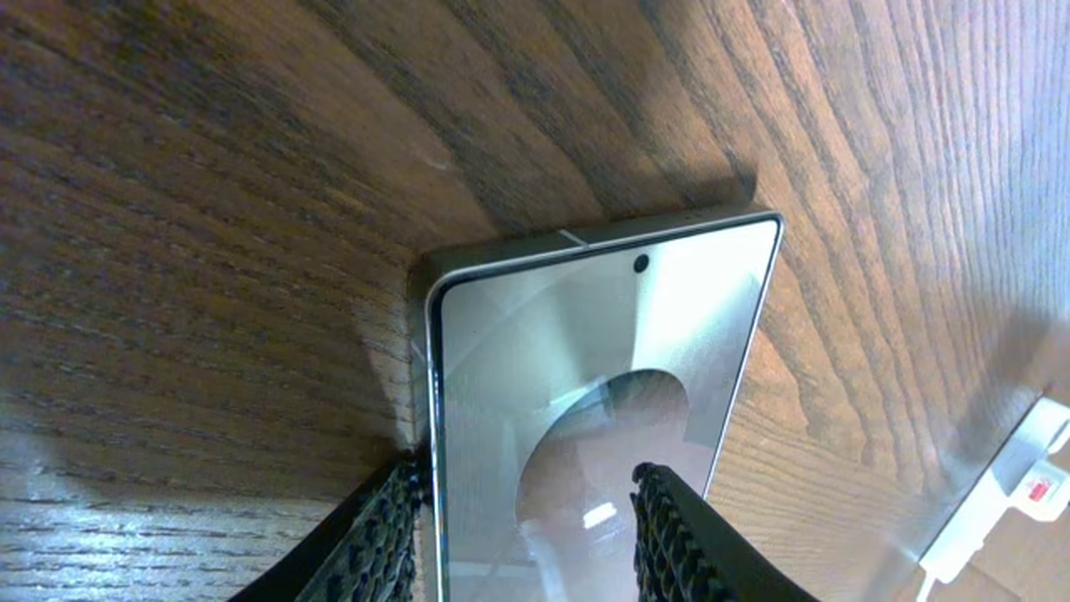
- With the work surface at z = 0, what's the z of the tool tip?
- I'd estimate 0.016 meters.
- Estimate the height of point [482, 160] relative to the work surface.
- It's 0.000 meters up.
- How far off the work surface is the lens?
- It's 0.071 meters up.
